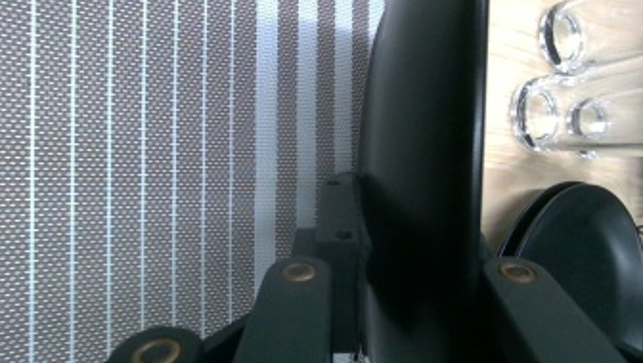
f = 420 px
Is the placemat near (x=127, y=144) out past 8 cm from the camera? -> Yes.
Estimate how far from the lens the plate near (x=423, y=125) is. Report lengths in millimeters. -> 77
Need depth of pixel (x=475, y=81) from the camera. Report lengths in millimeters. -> 67
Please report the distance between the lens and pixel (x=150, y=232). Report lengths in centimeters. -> 18.4
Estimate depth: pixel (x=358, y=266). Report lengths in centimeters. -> 8.2
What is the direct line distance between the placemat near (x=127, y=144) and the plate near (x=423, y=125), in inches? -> 5.6
